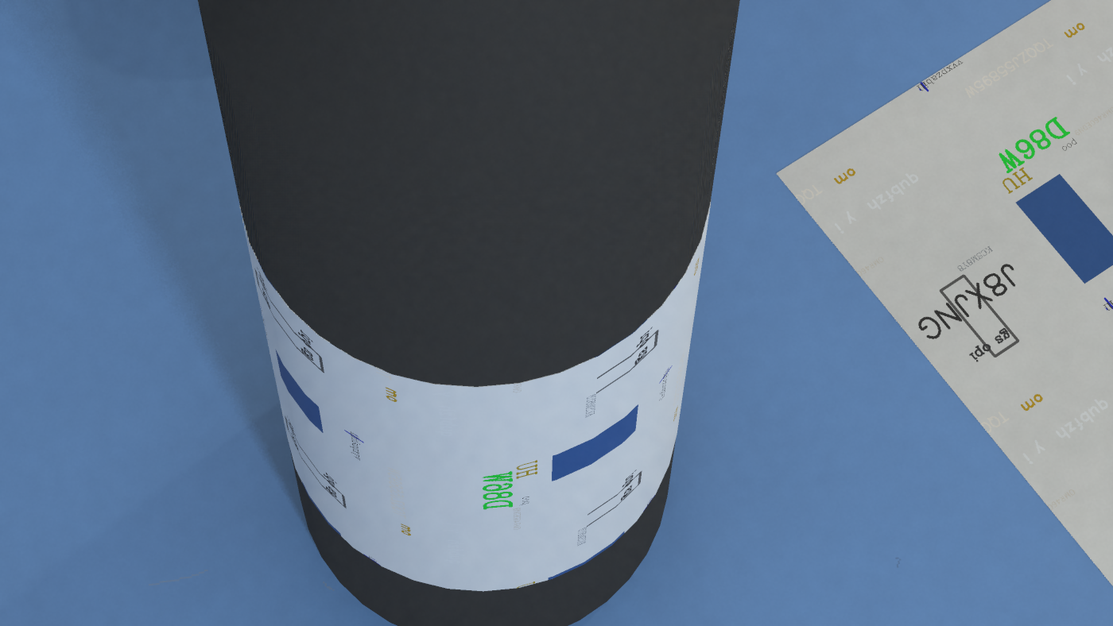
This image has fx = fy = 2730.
Estimate the distance between the camera and pixel column 915, row 266.
A: 138.3 cm
B: 32.5 cm
C: 67.0 cm
C

Along the viewing direction, how far away is pixel column 308, row 528?
A: 103.7 cm
B: 64.0 cm
C: 167.9 cm
D: 39.6 cm
B

Depth to pixel column 15, row 314, please.
A: 66.2 cm
B: 32.8 cm
C: 133.7 cm
D: 270.2 cm
A

Need to know the nearer one: pixel column 1010, row 128 or pixel column 428, row 64.
A: pixel column 428, row 64
B: pixel column 1010, row 128
A

I want to know how far pixel column 883, row 283 is from the camera.
A: 11.7 cm
B: 66.8 cm
C: 37.4 cm
D: 21.0 cm
B

What is the distance between pixel column 1010, row 128 and pixel column 1010, row 44, measured point to point?
A: 3.5 cm
B: 2.4 cm
B

